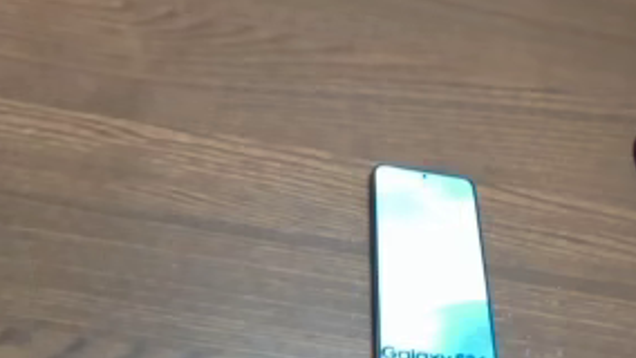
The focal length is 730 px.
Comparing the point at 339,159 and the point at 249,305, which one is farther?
the point at 339,159

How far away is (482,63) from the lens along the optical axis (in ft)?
2.040

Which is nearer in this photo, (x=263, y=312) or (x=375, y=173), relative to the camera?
(x=263, y=312)

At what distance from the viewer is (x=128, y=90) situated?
511 millimetres

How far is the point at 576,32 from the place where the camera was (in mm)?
683

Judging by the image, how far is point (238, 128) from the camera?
1.679 ft

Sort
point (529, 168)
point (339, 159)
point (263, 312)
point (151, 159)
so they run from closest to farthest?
point (263, 312) → point (151, 159) → point (339, 159) → point (529, 168)

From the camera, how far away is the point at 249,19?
587 millimetres

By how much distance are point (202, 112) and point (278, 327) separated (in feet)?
0.561

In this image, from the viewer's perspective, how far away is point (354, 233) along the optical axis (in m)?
0.479

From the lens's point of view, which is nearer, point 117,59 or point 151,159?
point 151,159

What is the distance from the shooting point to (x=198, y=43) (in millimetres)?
556

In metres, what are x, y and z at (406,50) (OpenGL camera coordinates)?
(0.073, 0.106, -0.608)

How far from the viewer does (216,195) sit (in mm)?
471

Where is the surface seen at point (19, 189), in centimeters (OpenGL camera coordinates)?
(-18.1, -0.6, -44.1)

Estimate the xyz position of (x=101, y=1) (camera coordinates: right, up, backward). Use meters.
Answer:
(-0.165, 0.136, -0.560)

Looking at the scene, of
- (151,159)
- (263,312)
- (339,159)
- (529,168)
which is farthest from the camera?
(529,168)

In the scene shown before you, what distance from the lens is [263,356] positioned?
1.343ft

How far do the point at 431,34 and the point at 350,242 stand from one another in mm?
240

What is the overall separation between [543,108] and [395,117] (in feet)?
0.449

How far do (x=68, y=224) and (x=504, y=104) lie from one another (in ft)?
1.161

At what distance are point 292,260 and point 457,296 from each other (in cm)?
10.6

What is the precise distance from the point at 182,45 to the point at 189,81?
3.8 centimetres
